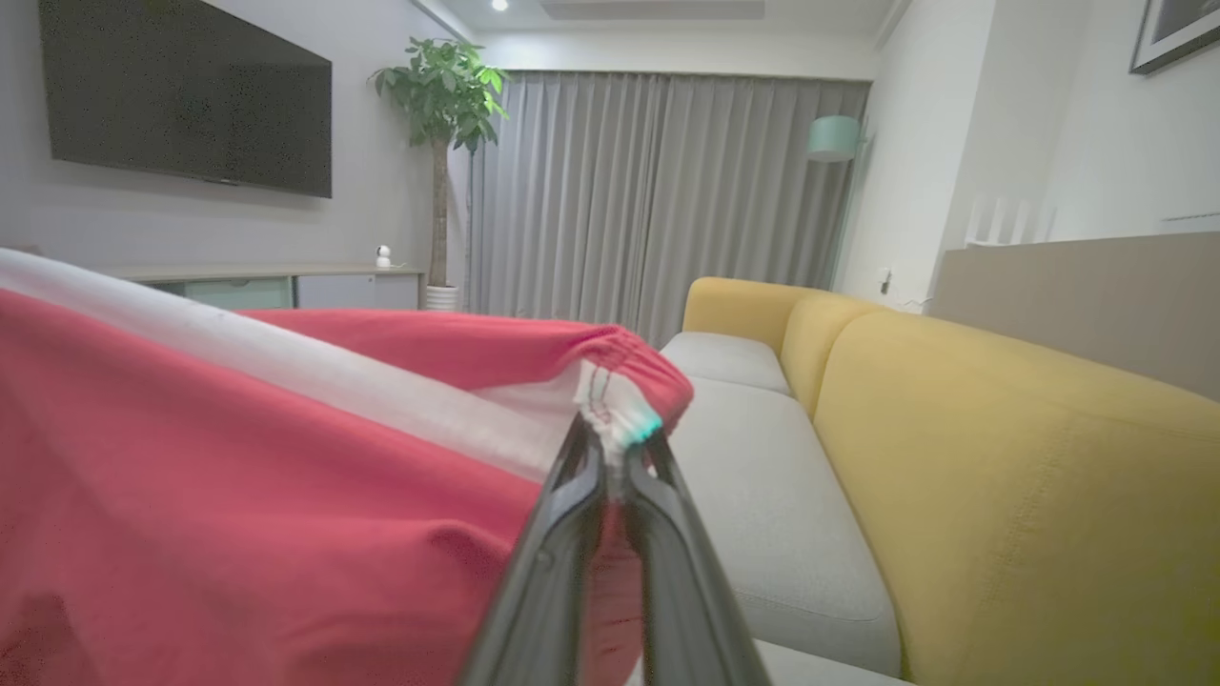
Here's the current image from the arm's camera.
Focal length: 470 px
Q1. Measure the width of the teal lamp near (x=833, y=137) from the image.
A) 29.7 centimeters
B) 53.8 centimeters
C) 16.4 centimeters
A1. A) 29.7 centimeters

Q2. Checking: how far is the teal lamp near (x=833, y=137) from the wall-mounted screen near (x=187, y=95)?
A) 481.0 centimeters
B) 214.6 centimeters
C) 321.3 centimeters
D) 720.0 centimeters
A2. C) 321.3 centimeters

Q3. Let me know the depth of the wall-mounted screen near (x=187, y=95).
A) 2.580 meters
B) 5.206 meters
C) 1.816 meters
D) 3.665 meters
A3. C) 1.816 meters

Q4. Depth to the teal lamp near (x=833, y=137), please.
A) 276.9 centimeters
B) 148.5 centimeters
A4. A) 276.9 centimeters

